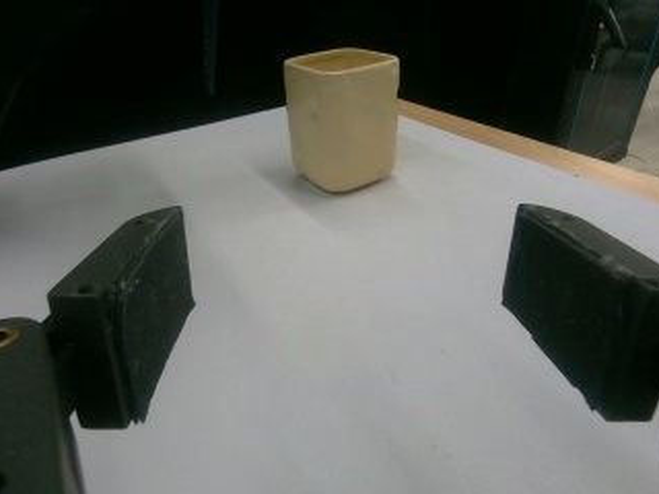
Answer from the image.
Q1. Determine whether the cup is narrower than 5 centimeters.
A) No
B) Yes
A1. A

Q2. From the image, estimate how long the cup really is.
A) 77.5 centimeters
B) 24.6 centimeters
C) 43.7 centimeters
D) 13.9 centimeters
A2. D

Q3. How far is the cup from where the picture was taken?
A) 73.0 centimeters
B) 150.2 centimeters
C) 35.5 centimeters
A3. C

